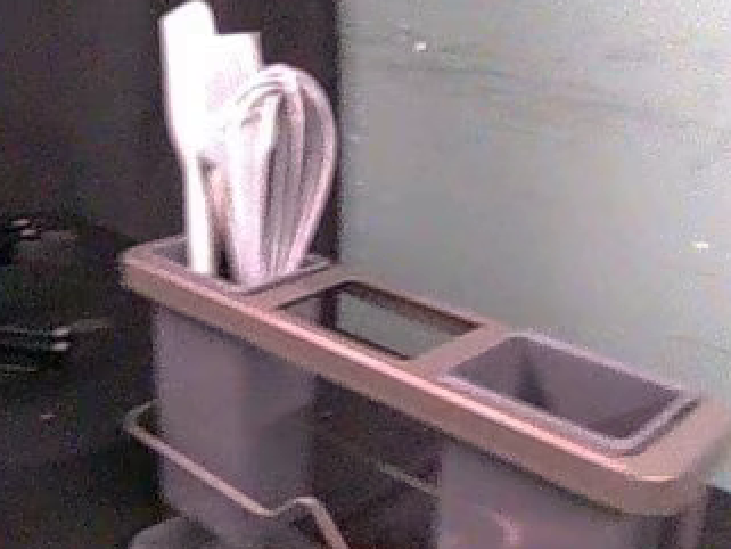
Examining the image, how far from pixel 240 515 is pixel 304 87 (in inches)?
7.00

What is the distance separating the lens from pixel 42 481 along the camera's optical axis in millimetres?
487

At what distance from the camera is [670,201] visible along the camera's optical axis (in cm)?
80.6

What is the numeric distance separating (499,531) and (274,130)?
17.1 centimetres

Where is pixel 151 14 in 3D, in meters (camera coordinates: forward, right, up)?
(0.908, -0.222, 0.269)

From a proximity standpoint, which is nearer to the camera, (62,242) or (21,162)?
(62,242)

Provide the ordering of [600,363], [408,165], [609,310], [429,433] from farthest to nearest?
[408,165]
[609,310]
[429,433]
[600,363]

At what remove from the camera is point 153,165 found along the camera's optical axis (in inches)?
38.19

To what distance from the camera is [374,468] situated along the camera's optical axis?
0.52 meters

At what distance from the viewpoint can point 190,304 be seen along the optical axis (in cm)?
34.4

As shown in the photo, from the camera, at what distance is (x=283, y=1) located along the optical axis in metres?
0.96

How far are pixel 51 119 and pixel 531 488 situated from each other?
0.76m

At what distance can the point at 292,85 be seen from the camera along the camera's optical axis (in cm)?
33.1

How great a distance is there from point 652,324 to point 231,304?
0.61 meters

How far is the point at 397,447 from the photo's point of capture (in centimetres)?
54.1

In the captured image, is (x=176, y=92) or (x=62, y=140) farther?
(x=62, y=140)

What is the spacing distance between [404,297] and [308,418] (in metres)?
0.08

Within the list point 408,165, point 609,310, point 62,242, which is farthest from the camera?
point 408,165

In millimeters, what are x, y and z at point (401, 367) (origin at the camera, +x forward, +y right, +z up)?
(287, 11, -29)

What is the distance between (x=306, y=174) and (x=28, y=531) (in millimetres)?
246

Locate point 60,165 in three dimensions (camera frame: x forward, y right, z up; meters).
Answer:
(0.914, -0.319, 0.115)

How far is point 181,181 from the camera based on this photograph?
0.99 meters

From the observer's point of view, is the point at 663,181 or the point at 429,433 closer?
the point at 429,433
